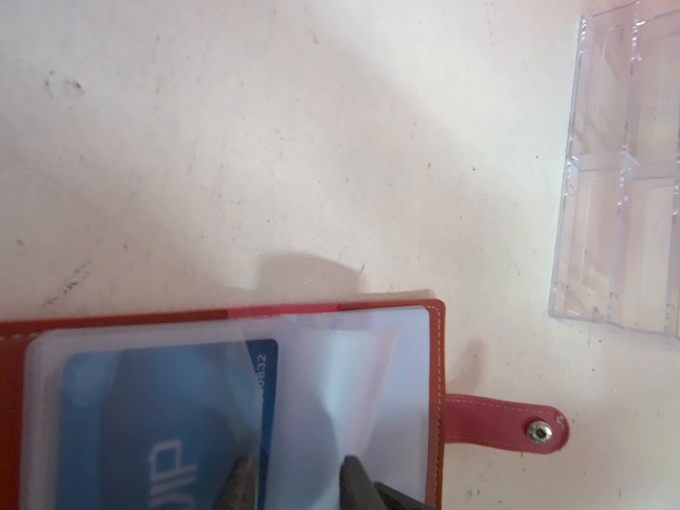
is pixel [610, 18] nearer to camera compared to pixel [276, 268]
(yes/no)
no
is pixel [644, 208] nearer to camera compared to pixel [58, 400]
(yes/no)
no
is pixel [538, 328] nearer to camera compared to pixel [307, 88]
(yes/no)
no
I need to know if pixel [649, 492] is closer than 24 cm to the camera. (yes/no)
no
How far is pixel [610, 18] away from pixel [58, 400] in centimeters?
around 36.7 cm
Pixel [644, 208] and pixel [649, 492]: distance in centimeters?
around 29.8 cm
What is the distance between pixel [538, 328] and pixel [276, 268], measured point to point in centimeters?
around 18.9 cm
